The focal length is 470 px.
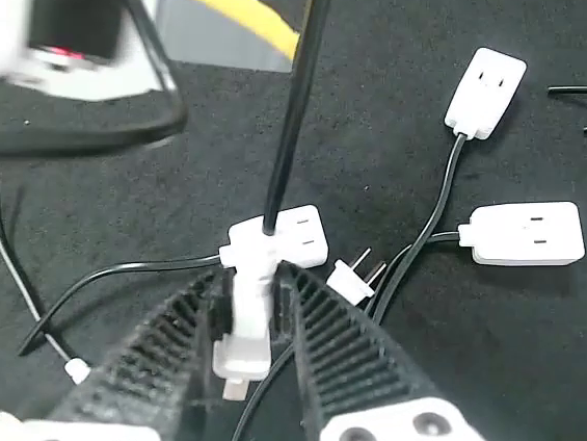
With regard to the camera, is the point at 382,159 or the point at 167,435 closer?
the point at 167,435

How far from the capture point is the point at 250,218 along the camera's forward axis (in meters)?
0.270

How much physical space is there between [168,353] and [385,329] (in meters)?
0.166

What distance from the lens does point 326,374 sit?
90mm

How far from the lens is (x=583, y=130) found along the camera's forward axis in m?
0.270

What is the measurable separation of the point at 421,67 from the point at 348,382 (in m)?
0.252

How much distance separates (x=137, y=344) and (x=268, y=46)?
0.299 ft

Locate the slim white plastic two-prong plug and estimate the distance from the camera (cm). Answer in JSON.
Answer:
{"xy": [242, 331], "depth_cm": 12.8}

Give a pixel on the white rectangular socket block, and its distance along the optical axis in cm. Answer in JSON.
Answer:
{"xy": [295, 233], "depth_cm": 24.8}

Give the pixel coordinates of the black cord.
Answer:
[295, 103]

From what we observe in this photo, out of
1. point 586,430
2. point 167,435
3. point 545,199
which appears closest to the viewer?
point 167,435

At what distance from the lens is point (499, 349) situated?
234 mm

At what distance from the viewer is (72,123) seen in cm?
30.9

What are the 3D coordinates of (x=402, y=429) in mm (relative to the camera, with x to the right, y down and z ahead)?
(17, 33, 76)

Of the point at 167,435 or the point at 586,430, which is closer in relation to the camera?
the point at 167,435

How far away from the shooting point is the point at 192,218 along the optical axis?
27.4cm

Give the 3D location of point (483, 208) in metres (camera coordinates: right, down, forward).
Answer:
(0.096, -0.006, 0.242)

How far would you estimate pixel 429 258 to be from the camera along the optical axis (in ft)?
0.830

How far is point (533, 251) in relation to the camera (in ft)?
0.755
